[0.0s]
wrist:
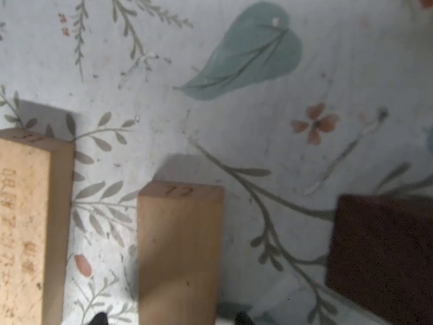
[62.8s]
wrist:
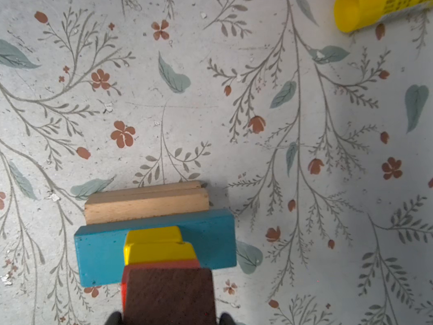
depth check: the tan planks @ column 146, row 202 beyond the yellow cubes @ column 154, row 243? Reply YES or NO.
YES.
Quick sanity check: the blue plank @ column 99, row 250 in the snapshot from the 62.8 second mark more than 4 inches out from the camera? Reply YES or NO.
YES.
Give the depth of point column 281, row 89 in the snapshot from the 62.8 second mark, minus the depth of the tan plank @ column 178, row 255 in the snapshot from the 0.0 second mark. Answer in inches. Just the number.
4.9
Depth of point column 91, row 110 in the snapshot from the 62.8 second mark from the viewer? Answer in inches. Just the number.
6.8
